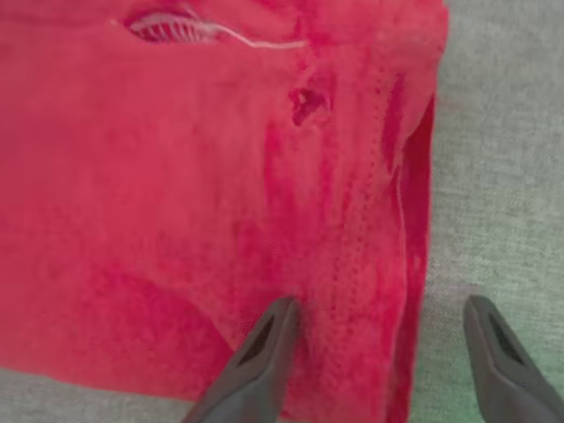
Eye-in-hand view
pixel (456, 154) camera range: 10.8 cm
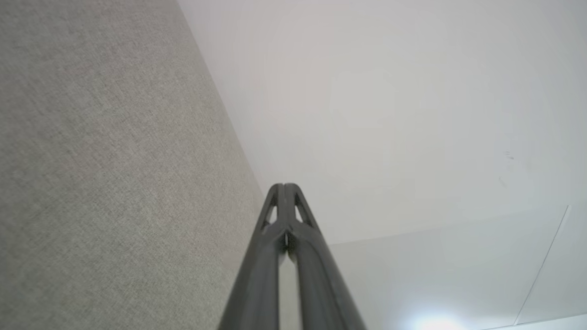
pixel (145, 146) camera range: 20.9 cm
